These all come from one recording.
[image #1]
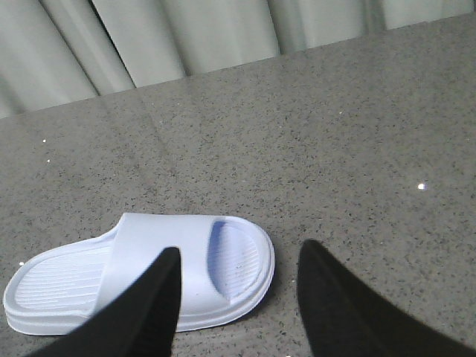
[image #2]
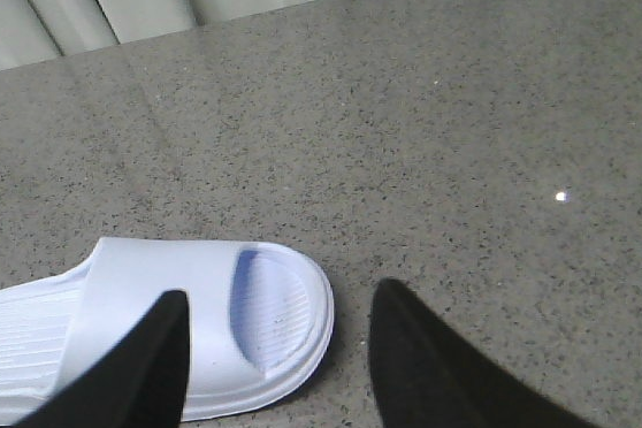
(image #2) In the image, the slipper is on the left.
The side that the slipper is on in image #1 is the left.
